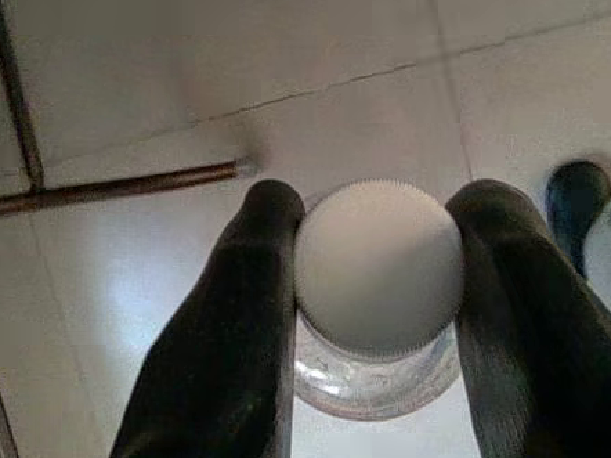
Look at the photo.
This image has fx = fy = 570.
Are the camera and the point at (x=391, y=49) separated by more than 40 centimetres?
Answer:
yes
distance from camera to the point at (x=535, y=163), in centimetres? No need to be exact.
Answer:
60
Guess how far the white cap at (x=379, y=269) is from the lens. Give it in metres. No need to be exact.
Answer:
0.08
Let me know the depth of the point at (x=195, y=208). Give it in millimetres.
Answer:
729
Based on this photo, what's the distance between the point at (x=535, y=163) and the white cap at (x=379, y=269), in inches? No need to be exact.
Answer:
23
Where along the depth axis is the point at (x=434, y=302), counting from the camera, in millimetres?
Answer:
81
